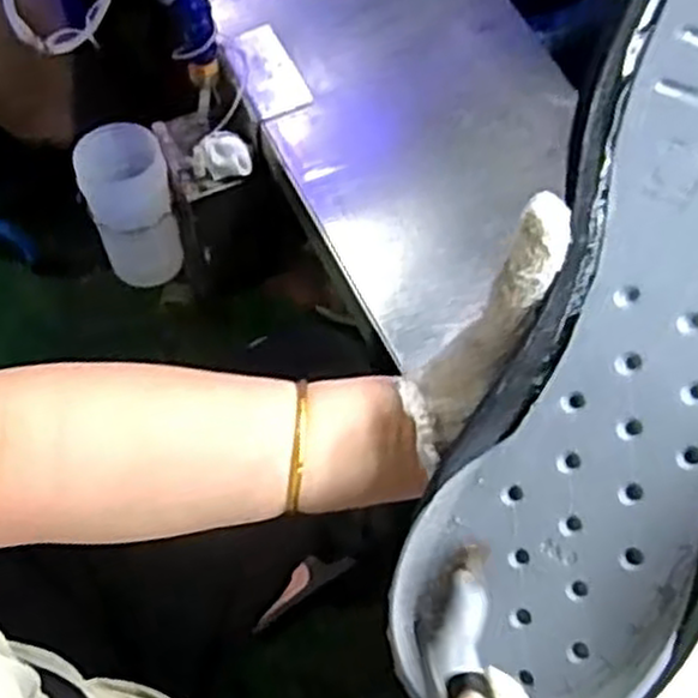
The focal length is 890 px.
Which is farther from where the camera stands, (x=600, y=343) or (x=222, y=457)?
(x=222, y=457)

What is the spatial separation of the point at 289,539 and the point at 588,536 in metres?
0.357

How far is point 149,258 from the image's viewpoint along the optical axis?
0.795m

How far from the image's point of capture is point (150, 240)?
783mm

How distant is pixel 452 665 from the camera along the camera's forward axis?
1.048 feet

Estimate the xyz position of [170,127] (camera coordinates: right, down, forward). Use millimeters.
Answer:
(-152, -182, 776)

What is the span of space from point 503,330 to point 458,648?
4.82 inches

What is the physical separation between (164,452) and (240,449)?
0.105 feet

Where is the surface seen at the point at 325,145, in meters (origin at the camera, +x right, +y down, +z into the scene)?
(-0.020, -0.152, 0.713)

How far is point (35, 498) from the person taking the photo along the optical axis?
1.197 ft

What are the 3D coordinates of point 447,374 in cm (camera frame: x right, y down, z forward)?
(4.0, 1.2, 36.9)

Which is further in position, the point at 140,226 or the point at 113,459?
the point at 140,226

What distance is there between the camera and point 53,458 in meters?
0.359

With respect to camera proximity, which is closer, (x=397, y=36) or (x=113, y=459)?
(x=113, y=459)

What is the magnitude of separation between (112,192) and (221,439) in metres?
0.419

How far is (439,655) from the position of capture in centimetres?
32.5

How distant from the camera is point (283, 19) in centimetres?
77.7

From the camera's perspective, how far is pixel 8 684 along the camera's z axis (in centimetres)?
28.4

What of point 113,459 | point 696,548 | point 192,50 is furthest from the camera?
point 192,50

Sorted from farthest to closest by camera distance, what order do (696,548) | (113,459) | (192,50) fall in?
(192,50) > (113,459) > (696,548)

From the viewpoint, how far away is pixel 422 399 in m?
0.375

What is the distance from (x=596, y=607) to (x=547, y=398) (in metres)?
0.082

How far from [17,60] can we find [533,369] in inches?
33.80
